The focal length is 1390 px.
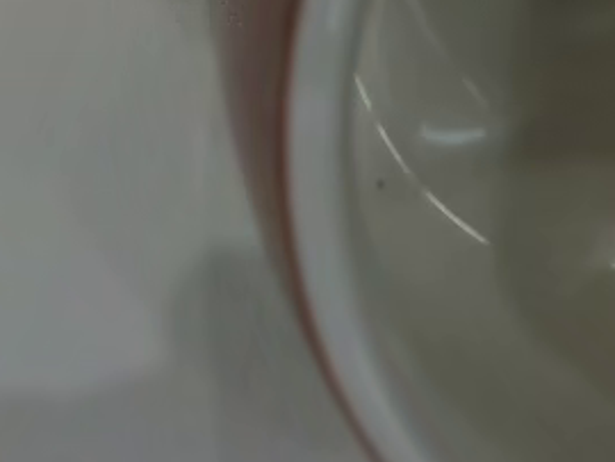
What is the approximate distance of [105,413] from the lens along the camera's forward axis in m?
0.195

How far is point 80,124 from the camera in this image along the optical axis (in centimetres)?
18.3

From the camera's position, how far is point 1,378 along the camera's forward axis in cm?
19.4

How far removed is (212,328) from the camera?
19.2 centimetres

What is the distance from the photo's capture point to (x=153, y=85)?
18.2cm

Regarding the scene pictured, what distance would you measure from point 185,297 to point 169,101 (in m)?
0.027

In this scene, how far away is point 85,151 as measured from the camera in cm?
18.4

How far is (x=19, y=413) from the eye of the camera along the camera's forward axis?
19.5 centimetres

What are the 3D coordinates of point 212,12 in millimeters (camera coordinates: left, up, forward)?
(12, 28, 180)

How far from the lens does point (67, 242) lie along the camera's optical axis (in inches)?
7.40

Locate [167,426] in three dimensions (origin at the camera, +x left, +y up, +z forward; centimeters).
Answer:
(2.0, -2.8, 19.6)

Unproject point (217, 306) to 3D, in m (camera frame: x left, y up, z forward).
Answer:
(0.012, -0.010, 0.191)

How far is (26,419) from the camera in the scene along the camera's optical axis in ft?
0.642
